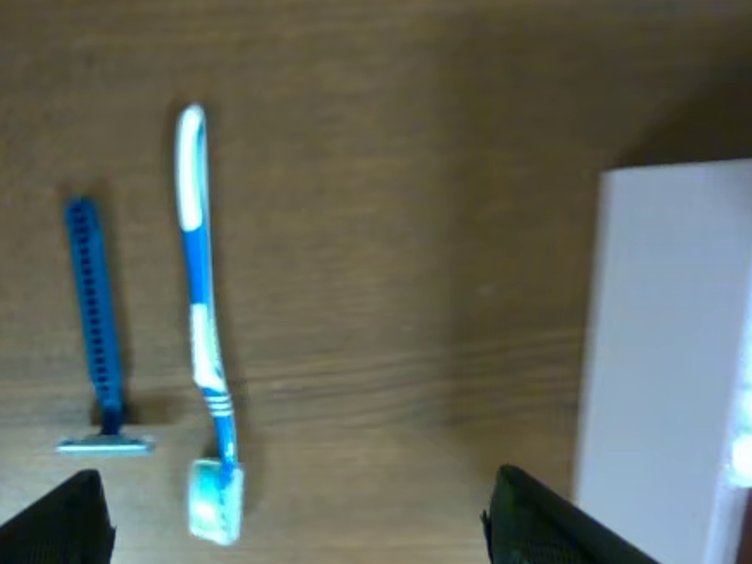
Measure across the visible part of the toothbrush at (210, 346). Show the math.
Real span ≈ 19.3 cm
Edges: (202, 109), (218, 541)
Span in the image = sqrt((218 - 202)^2 + (541 - 109)^2) = 432 px
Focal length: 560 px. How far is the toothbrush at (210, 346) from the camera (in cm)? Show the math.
Depth = focal length * real span / span in the image = 560 * 19.3 / 432 = 25.0 cm
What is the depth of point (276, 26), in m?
0.22
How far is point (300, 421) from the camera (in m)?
0.25
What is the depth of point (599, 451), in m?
0.23
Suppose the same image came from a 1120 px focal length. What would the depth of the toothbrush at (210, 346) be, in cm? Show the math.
Depth = focal length * real span / span in the image = 1120 * 19.3 / 432 = 50.0 cm
